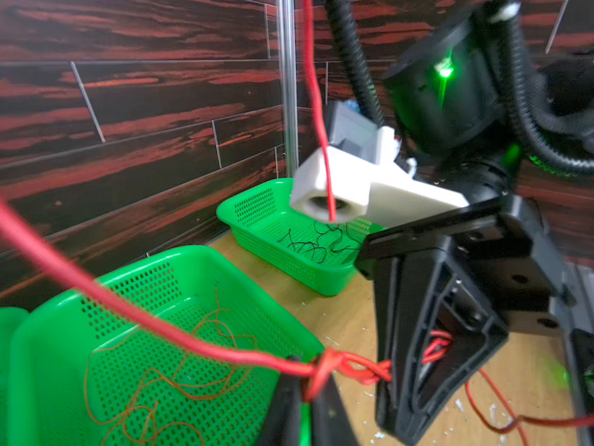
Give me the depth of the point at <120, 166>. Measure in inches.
Approximately 18in.
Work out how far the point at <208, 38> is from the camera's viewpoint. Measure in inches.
It's about 21in away.
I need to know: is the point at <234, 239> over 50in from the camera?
nope
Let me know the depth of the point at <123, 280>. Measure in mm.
393mm from the camera.
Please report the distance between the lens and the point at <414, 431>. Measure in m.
Roughly 0.11m from the viewpoint.
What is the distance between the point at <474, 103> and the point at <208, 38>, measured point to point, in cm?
That's roughly 57cm.
